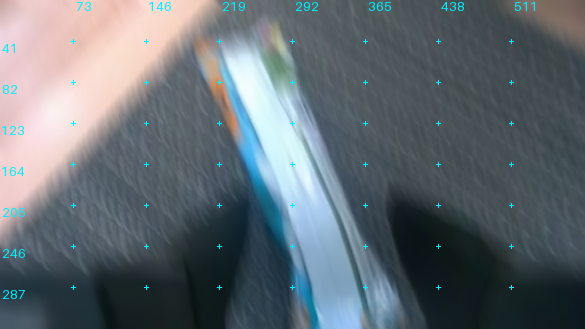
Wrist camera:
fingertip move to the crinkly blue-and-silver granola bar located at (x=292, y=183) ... Left 0.010 m, then up 0.017 m, then back 0.010 m.
